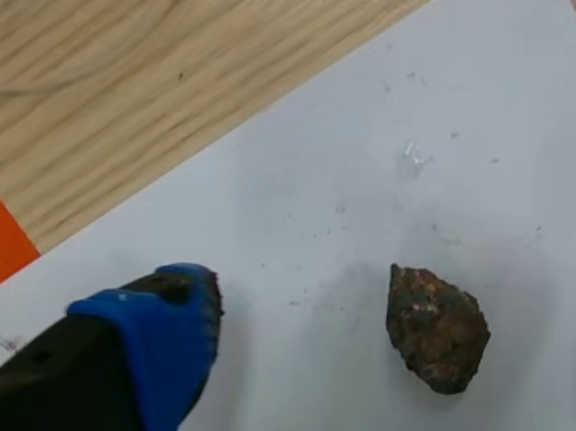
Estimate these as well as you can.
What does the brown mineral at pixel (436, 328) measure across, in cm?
It's about 2.1 cm across.
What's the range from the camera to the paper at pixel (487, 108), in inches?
The paper at pixel (487, 108) sits about 4.9 in away.
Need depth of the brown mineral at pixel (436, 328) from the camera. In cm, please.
I'd say 11.4 cm.
